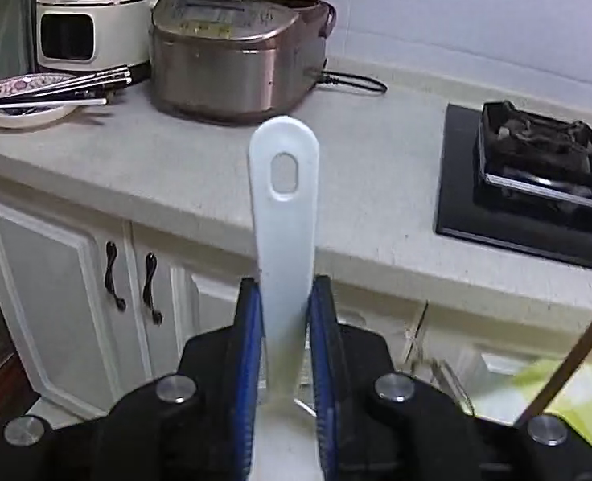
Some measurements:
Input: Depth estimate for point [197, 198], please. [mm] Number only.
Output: 565
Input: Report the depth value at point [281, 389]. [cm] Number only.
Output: 12.8
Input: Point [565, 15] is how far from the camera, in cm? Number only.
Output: 79.3
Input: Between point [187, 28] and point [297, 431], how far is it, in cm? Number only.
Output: 64.5
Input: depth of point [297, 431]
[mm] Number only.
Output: 125
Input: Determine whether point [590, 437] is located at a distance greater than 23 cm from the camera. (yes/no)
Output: yes
